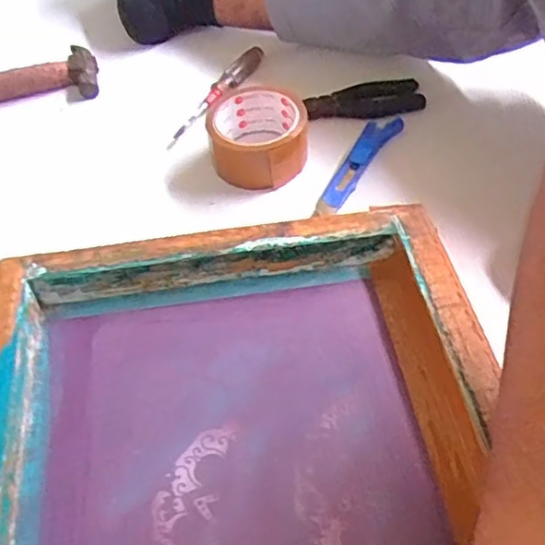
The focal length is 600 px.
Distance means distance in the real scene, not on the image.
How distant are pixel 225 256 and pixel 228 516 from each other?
19.7cm

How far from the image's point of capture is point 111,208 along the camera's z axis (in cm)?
80.3

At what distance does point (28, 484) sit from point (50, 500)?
20 mm

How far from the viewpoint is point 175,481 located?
0.394 m

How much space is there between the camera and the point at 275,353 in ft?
1.503

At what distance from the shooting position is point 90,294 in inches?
19.09

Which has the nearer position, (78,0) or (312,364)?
(312,364)

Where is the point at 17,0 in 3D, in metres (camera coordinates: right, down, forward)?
(-0.432, -0.460, 1.010)

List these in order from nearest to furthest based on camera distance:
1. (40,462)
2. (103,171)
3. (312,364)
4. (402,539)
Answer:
(402,539), (40,462), (312,364), (103,171)

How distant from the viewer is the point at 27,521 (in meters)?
0.379

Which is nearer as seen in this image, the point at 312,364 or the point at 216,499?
the point at 216,499

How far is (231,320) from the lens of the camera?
478 mm

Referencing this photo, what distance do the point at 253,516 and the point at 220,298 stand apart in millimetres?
180

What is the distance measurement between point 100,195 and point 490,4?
506 mm

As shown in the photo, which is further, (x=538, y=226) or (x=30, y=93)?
(x=30, y=93)

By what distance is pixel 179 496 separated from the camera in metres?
0.388

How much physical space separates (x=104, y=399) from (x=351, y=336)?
0.632 feet

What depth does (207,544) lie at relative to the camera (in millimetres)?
370

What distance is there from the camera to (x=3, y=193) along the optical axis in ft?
2.438

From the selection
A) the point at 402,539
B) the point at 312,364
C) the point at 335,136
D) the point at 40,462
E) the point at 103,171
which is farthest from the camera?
the point at 103,171

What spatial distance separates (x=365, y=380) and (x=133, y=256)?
0.207m

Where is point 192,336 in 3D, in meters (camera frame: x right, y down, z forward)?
(-0.063, 0.050, 0.470)

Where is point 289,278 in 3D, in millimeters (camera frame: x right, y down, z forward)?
(14, 5, 504)
